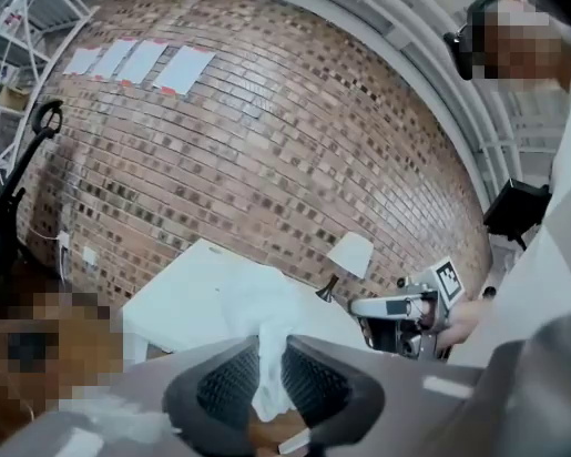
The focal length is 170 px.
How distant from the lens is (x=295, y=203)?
0.844 m

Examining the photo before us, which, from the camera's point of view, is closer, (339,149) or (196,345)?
(196,345)

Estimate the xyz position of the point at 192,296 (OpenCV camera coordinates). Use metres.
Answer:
(-0.208, 0.151, 0.321)

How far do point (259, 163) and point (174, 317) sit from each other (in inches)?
28.32

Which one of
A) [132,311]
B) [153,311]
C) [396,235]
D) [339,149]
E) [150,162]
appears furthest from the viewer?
[396,235]

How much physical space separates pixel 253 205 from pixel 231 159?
243mm

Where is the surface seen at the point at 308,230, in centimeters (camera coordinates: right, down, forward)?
(12.2, 0.8, 88.1)

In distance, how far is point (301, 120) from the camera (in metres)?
0.796

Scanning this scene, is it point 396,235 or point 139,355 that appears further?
point 396,235

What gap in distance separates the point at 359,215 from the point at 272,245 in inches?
20.89

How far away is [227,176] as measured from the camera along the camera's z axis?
2.446 ft

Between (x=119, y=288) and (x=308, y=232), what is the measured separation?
1.133 metres

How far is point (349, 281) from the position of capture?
3.272 feet

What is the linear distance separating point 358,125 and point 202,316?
113.1 cm

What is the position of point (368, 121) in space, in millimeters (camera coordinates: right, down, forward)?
(495, -635, 889)

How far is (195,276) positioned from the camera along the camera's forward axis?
40.4 centimetres

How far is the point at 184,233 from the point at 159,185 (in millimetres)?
264

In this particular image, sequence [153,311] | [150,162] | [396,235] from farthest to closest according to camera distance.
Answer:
[396,235], [150,162], [153,311]

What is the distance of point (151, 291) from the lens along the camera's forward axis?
0.847 ft

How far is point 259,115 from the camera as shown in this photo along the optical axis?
74.4 centimetres

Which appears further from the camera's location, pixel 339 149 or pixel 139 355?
pixel 339 149

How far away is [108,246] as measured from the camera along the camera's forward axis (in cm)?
60.9

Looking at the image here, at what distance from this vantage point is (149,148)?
625mm
